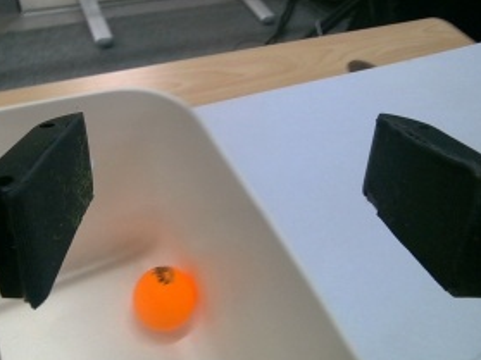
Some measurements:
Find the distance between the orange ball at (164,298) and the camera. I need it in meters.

0.24 meters

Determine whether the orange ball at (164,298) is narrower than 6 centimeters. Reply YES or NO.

YES

